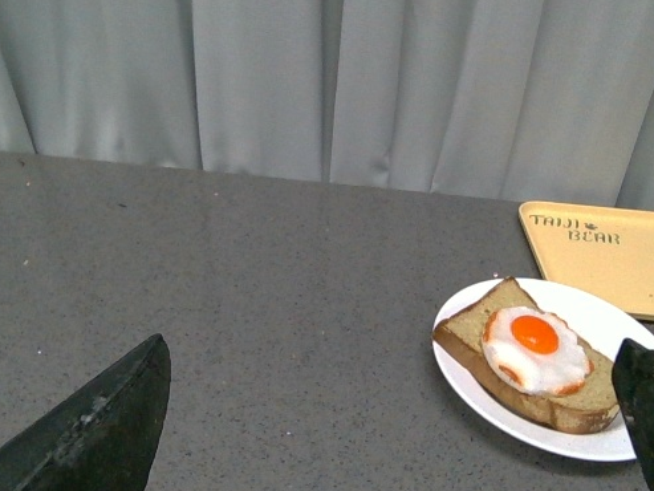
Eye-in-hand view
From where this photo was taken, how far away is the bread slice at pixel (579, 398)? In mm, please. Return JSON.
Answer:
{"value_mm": 390}
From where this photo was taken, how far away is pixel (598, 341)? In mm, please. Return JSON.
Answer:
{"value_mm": 469}
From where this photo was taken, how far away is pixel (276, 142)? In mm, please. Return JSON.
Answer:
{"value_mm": 733}
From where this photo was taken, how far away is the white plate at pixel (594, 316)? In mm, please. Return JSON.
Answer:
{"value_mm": 493}
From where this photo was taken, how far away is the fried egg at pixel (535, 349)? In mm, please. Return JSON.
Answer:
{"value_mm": 415}
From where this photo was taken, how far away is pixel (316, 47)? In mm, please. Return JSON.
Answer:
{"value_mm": 657}
